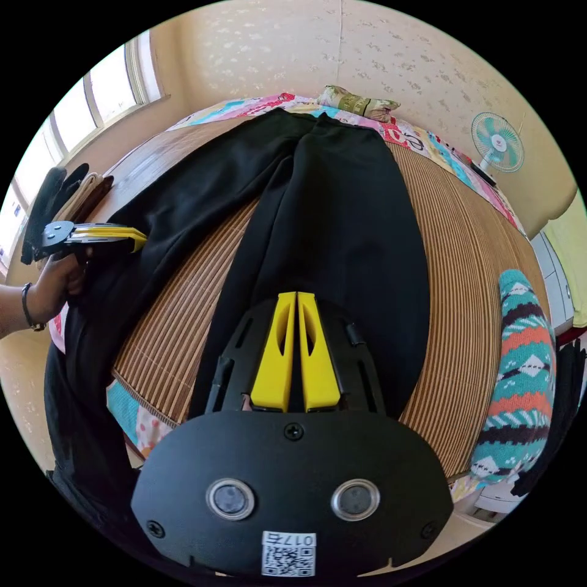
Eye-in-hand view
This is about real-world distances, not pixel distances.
the point at (369, 330) → the point at (172, 384) length: 7.4 inches
the point at (238, 200)/the point at (148, 376) farther from lens: the point at (238, 200)
range to the point at (172, 384): 5.0 inches
measured depth of the point at (169, 352): 5.5 inches
lens-to-point at (369, 330) distance: 5.4 inches
real distance the point at (238, 200) to the point at (169, 352): 7.7 inches
the point at (354, 305) rearward offset from the point at (274, 425): 3.9 inches
